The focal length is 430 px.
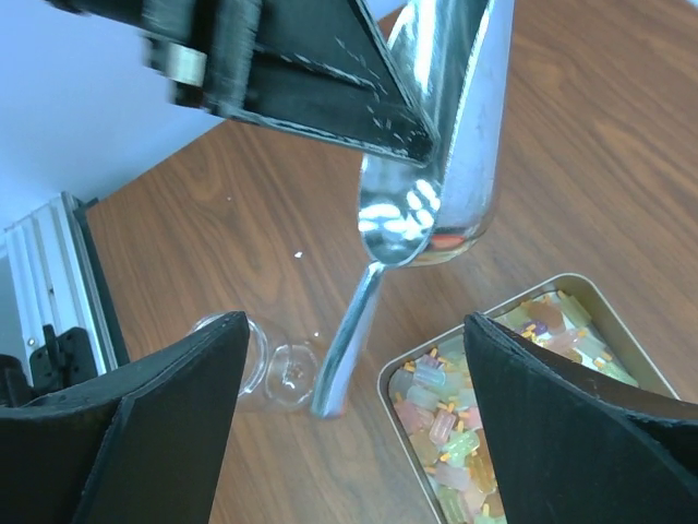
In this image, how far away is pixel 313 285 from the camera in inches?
17.20

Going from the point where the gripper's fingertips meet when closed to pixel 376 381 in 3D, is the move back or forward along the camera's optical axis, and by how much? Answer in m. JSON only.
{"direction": "forward", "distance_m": 0.242}

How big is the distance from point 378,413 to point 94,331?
0.33 metres

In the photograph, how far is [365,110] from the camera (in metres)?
0.16

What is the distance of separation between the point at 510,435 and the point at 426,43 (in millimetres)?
137

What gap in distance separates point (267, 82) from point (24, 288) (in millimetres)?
546

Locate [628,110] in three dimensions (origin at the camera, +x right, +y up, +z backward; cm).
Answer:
(26.5, 15.4, -41.4)

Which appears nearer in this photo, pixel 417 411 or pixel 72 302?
pixel 417 411

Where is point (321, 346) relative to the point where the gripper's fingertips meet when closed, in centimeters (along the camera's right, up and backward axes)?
(-3.4, -5.7, -26.5)

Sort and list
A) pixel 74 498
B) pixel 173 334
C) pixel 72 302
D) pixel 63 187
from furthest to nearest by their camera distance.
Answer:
pixel 63 187, pixel 72 302, pixel 173 334, pixel 74 498

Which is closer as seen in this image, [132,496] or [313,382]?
[132,496]

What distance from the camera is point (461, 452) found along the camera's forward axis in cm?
34.5

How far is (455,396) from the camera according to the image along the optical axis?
361 mm

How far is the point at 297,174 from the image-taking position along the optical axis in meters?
0.49

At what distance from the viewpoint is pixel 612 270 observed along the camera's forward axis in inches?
14.63

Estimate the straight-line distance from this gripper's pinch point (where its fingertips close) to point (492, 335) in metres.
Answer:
0.05

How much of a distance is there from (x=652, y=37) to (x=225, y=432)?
1.772ft

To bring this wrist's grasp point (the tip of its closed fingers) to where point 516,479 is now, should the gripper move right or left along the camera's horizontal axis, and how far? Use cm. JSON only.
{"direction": "right", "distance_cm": 3.8}

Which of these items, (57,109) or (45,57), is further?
(57,109)

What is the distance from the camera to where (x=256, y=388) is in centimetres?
29.9

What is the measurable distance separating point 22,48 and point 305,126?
1.437ft

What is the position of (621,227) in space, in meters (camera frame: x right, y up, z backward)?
(0.236, 0.037, -0.381)

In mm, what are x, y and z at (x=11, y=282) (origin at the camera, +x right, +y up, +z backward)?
(-440, -17, -539)

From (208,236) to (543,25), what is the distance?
0.44m

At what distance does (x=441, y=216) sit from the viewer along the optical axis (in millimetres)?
133

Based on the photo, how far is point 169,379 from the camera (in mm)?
88

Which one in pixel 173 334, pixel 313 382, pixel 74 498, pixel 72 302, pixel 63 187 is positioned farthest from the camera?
pixel 63 187
